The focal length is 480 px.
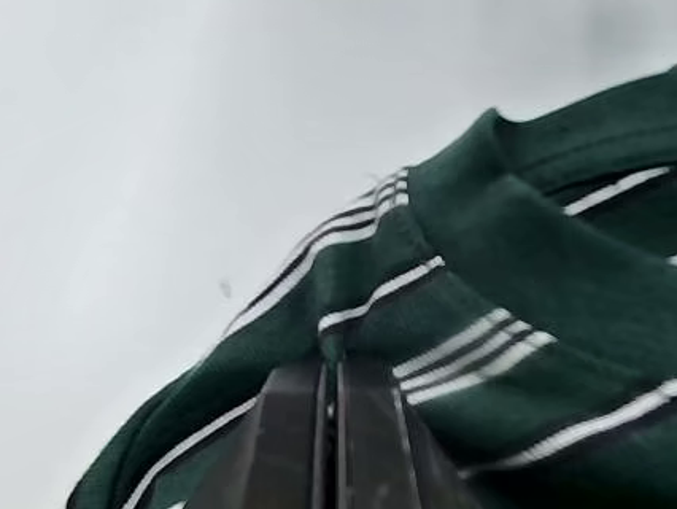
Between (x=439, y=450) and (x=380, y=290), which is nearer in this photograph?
(x=439, y=450)

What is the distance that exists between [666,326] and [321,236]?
7.0 cm

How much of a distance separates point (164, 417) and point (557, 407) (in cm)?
8.0

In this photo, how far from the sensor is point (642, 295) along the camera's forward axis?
96mm

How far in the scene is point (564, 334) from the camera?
9.5cm

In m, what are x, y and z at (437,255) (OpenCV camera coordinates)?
(0.021, 0.000, 0.101)

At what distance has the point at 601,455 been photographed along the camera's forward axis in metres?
0.087

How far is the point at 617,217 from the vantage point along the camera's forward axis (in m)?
0.105

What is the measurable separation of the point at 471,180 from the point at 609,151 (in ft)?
0.096

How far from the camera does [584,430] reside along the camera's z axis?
0.089 m

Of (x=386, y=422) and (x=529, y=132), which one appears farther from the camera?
(x=529, y=132)

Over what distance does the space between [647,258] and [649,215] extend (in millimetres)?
11

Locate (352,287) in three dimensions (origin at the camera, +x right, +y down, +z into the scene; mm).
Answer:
(3, 7, 101)

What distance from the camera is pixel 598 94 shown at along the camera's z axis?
11.2 centimetres

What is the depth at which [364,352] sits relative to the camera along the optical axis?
0.319 ft

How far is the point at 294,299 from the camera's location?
102 mm

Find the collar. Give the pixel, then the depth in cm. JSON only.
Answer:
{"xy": [542, 244], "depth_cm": 10.0}
